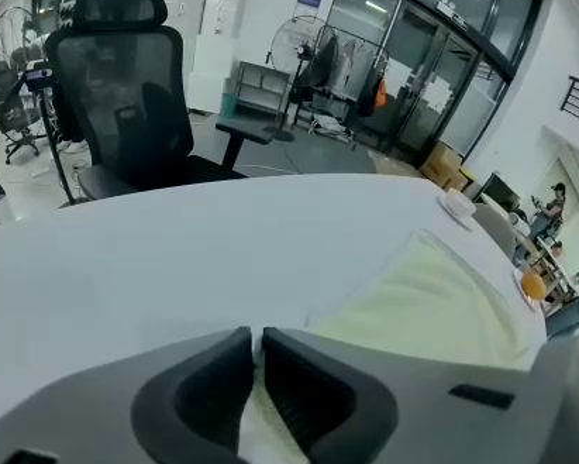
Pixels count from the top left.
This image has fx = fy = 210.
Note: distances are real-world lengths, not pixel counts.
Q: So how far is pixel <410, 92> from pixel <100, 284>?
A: 405.8 cm
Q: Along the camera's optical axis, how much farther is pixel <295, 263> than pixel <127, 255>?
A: 7.2 cm
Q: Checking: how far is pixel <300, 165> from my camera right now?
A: 211.6 cm
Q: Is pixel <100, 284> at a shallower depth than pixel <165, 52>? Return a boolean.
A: true
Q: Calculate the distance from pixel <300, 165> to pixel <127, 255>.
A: 208.6 cm
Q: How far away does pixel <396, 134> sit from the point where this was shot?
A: 328.7 cm
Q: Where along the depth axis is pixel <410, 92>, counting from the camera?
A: 281.5 cm
